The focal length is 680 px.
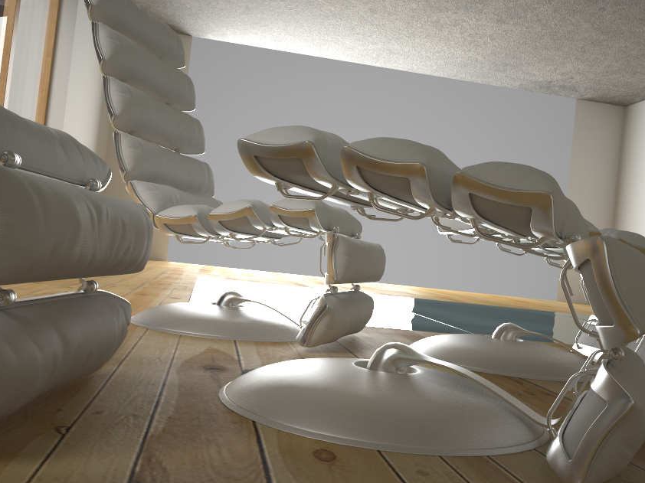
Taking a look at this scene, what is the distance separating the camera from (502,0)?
5437 mm

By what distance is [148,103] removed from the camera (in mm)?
1966

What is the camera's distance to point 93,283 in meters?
1.06

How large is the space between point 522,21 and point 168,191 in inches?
191

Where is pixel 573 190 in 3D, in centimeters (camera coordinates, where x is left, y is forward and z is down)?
(-302, 809, -62)

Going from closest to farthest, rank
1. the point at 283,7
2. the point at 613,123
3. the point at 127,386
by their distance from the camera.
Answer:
the point at 127,386 < the point at 283,7 < the point at 613,123

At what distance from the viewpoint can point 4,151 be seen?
2.57 feet

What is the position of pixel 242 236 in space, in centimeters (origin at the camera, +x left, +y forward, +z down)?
(23, 192, -2)

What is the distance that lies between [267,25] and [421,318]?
4485mm

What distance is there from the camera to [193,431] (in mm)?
882

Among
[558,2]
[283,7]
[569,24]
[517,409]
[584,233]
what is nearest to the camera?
[517,409]

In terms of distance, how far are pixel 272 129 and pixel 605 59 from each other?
6475mm

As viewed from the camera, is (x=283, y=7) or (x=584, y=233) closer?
(x=584, y=233)

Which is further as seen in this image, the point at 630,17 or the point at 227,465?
the point at 630,17

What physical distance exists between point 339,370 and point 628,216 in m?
7.71

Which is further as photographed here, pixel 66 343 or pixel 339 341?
pixel 339 341

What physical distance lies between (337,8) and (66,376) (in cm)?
561

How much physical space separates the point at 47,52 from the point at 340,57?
3.38 metres

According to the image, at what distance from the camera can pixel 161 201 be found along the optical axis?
6.03 feet

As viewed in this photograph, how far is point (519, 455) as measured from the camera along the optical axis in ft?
3.04

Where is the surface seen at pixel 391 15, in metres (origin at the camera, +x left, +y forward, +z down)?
(-0.62, 6.06, -2.03)

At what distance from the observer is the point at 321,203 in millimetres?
1789

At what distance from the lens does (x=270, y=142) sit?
0.96 m
